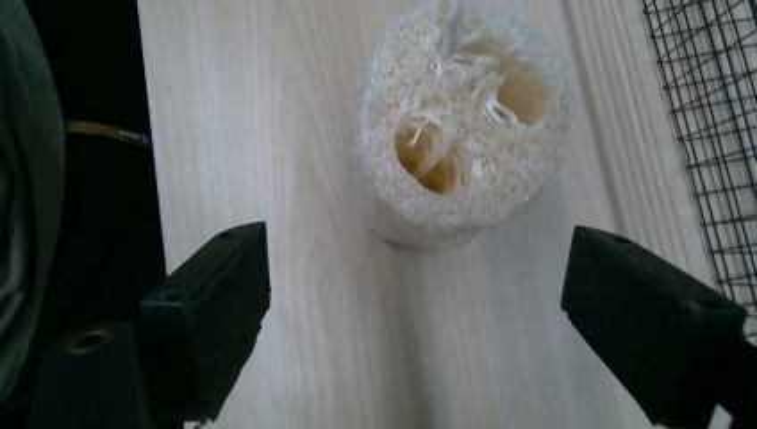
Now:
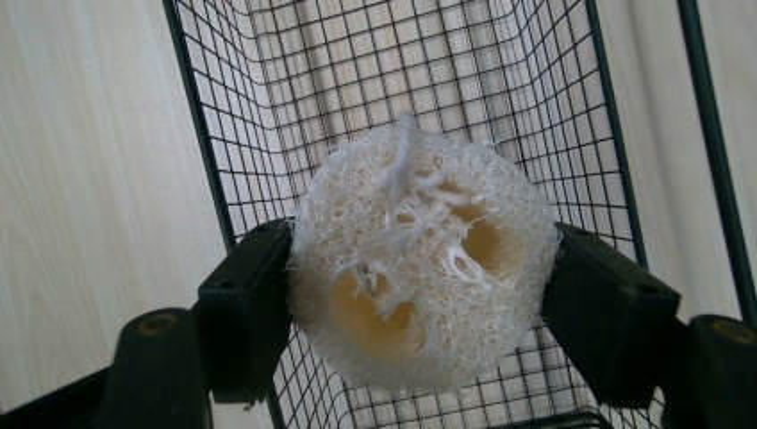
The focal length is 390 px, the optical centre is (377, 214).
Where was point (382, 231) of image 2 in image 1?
moved
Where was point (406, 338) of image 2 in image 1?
moved
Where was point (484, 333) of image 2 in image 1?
moved
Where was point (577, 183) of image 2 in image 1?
out of view
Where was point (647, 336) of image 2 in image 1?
on the gripper
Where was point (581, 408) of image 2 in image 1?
out of view
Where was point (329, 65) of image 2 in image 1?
out of view
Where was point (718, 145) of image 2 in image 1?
out of view
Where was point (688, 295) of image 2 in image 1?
out of view
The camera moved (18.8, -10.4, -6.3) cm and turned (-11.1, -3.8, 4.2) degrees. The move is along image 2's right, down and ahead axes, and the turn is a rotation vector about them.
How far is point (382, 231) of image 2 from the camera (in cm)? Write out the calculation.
Same point in image 1: it moved, so can't triangulate
Depth ≈ 6.9 cm
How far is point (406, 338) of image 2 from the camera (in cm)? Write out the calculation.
Same point in image 1: it moved, so can't triangulate
Depth ≈ 7.5 cm
